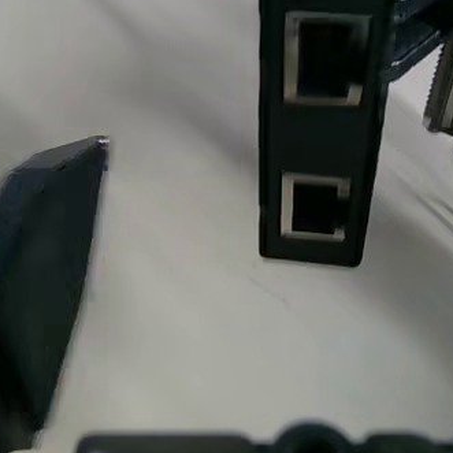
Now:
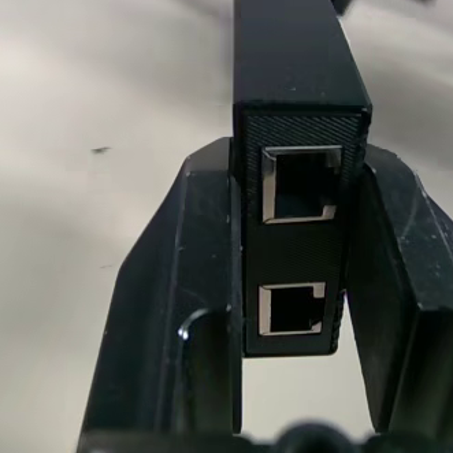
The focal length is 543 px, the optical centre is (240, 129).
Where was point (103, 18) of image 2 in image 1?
[124, 34]
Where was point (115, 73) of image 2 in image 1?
[122, 89]
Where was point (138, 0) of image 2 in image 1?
[161, 28]
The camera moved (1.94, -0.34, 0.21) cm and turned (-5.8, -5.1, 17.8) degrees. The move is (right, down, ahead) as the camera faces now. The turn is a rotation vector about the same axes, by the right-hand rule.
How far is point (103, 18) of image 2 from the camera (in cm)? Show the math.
Same point in image 1: (124, 34)
Lens distortion: small
Corrected for the turn = (124, 34) rotated by (5.8, 5.1, -17.8) degrees = (139, 12)
Parallax in x = 139 - 103 = 36 px
Pixels from centre = 139 - 240 = -101 px
Depth = (focal length * move right - pixels from centre * move ahead) / parallax = (543 * 1.94 - (-101) * 0.21) / 36 = (1053.42 - (-21.21)) / 36 = 1074.63 / 36 = 29.9 cm
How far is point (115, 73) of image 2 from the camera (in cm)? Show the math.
Same point in image 1: (122, 89)
Lens distortion: small
Corrected for the turn = (122, 89) rotated by (5.8, 5.1, -17.8) degrees = (155, 66)
Parallax in x = 155 - 115 = 40 px
Pixels from centre = 155 - 240 = -85 px
Depth = (focal length * move right - pixels from centre * move ahead) / parallax = (543 * 1.94 - (-85) * 0.21) / 40 = (1053.42 - (-17.85)) / 40 = 1071.27 / 40 = 26.8 cm
